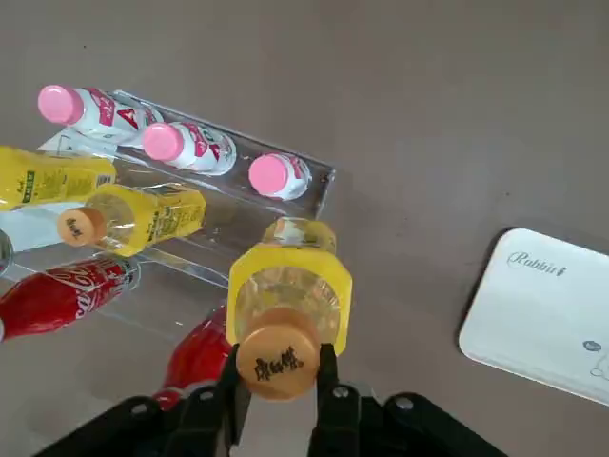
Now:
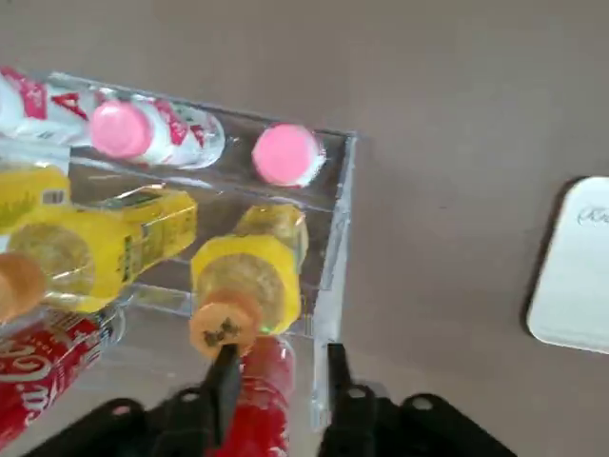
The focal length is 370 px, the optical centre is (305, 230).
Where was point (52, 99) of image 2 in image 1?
[118, 112]
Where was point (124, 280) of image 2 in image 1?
[149, 240]
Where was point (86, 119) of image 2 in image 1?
[137, 128]
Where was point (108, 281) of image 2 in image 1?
[139, 237]
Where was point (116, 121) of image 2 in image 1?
[161, 135]
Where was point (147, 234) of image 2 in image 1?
[168, 214]
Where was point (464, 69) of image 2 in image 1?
[428, 130]
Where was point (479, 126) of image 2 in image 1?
[435, 175]
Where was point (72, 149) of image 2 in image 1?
[119, 146]
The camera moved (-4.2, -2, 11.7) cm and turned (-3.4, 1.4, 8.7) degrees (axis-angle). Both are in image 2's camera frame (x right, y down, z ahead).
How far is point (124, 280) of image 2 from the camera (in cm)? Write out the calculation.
Same point in image 1: (149, 240)
Lens distortion: small
With the camera's turn undone = (149, 240) rotated by (3.4, -1.4, -8.7) degrees = (140, 242)
Disparity in y = 242 − 280 = -38 px
Pixels from centre = 242 − 230 = 12 px
Depth = (focal length × move down − pixels from centre × move ahead) / disparity = (370 × (-2) − 12 × 11.7) / (-38) = (-740 − 140.4) / (-38) = -880.4 / (-38) = 23.2 cm
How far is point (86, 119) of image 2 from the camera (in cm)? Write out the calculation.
Same point in image 1: (137, 128)
Lens distortion: small
With the camera's turn undone = (137, 128) rotated by (3.4, -1.4, -8.7) degrees = (107, 131)
Disparity in x = 107 − 86 = 21 px
Pixels from centre = 107 − 305 = -198 px
Depth = (focal length × move right − pixels from centre × move ahead) / disparity = (370 × (-4.2) − (-198) × 11.7) / 21 = (-1554 − (-2316.6)) / 21 = 762.6 / 21 = 36.3 cm
